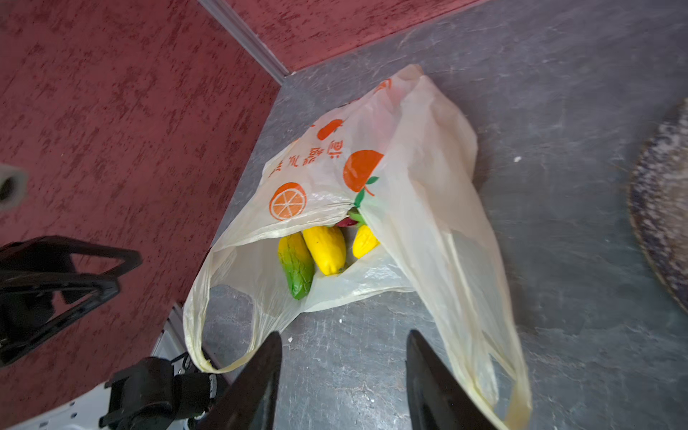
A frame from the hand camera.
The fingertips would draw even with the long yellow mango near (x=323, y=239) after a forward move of 23.7 cm.
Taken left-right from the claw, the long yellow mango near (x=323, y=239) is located 2.6 cm to the left.
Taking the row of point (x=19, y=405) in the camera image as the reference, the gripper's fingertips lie above it.
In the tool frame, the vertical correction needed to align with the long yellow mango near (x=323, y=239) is 10.6 cm down.
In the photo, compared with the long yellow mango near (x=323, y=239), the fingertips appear lower.
